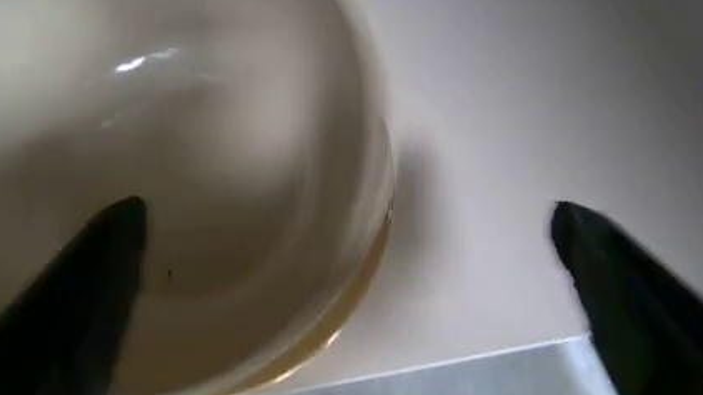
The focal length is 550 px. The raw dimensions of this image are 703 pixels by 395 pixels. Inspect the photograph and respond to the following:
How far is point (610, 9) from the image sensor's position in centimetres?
21.8

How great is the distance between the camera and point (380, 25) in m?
0.23

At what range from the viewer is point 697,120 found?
202 mm

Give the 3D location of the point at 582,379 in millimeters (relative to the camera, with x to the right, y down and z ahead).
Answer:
(227, 180, 551)

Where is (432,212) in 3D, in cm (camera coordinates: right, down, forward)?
(3.0, 0.6, 20.9)

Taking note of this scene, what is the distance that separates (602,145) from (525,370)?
15.93 inches

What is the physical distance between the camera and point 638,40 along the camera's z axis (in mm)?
213

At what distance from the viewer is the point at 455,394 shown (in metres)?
0.55

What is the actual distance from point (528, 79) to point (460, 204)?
55mm

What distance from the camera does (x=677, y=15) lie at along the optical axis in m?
0.21

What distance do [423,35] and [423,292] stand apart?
0.337ft

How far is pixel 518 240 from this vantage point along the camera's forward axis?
20.1 centimetres

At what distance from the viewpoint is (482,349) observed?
19.3 centimetres

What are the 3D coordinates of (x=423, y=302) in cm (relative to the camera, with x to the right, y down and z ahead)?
(2.6, 3.8, 20.1)

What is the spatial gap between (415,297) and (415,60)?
94 millimetres

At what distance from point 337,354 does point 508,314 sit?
0.06m

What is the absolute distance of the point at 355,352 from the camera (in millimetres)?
198

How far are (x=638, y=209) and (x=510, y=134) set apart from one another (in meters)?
0.05
